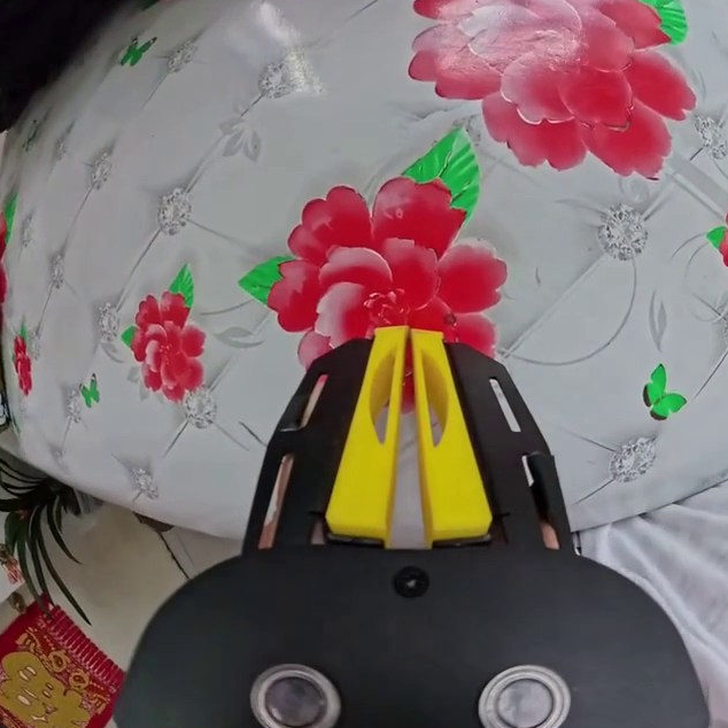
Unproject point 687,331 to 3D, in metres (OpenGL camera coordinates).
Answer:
(0.229, 0.017, -0.154)

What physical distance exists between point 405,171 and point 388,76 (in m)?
0.078

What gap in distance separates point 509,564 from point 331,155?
0.762ft

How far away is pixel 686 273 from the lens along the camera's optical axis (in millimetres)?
146

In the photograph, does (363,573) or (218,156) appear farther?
(218,156)

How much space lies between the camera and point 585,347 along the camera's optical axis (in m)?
0.178

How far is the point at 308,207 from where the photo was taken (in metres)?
0.203

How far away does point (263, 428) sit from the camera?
0.800ft

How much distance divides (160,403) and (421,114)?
1.033 feet

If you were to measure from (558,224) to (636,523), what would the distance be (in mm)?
258

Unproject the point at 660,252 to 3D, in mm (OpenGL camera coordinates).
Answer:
(201, 73, -150)

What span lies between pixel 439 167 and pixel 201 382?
0.239 metres

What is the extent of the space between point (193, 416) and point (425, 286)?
217 millimetres

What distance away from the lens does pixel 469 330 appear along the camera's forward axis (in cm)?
19.6

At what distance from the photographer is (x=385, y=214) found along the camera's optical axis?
7.55 inches

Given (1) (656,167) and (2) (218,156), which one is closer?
(1) (656,167)

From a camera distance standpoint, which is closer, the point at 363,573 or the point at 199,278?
the point at 363,573

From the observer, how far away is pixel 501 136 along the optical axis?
16.1 centimetres

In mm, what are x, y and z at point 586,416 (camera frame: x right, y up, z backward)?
(150, -40, -186)

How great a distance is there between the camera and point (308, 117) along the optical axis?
188mm

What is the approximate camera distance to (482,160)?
16.8 cm
